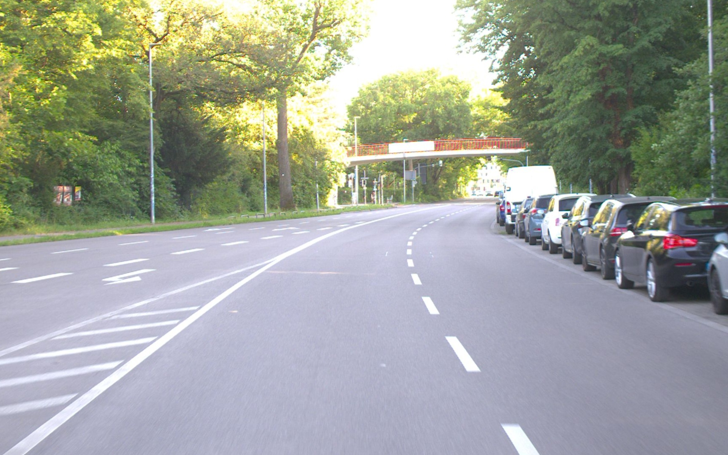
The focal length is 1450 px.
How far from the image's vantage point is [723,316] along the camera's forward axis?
61.5 feet

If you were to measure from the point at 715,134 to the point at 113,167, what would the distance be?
1195 inches

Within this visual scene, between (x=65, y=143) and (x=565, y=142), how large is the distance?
23243 millimetres

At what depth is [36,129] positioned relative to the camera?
54546 mm

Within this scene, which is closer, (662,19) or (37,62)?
(37,62)

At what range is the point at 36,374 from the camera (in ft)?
41.5

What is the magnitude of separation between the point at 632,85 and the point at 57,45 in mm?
22909

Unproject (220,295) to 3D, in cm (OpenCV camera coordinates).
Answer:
(-219, 103, 2206)

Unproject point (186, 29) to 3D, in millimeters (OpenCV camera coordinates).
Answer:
(-8879, -9841, 72415)

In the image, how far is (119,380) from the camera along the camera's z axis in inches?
485

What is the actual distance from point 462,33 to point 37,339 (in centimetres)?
6101

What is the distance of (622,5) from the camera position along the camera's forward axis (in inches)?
2269

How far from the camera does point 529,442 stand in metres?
9.40

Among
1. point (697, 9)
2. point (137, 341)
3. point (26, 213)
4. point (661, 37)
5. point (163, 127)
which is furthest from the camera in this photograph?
point (163, 127)

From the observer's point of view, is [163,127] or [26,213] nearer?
[26,213]

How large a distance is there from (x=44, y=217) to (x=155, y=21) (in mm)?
20028

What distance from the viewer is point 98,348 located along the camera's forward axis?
582 inches

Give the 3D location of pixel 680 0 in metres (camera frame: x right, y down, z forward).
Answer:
(12.92, -9.19, 59.13)

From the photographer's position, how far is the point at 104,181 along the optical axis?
6440 cm

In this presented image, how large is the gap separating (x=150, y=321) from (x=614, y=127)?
138 feet

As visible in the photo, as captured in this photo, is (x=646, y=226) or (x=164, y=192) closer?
(x=646, y=226)

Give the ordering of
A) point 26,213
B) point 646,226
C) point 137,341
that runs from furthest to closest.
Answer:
point 26,213
point 646,226
point 137,341

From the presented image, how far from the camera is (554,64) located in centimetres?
7178
